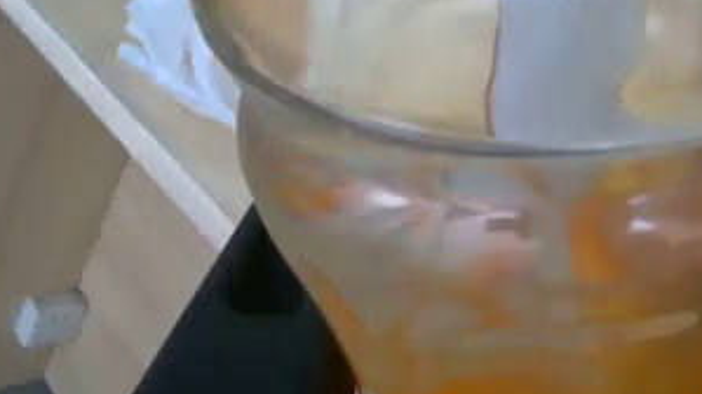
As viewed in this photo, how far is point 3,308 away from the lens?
53.47 inches

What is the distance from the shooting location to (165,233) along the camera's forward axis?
1271 millimetres

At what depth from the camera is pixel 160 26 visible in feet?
1.669

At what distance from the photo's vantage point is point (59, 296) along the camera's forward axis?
1401 mm

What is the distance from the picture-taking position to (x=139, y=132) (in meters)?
0.458

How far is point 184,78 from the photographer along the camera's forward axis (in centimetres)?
47.2
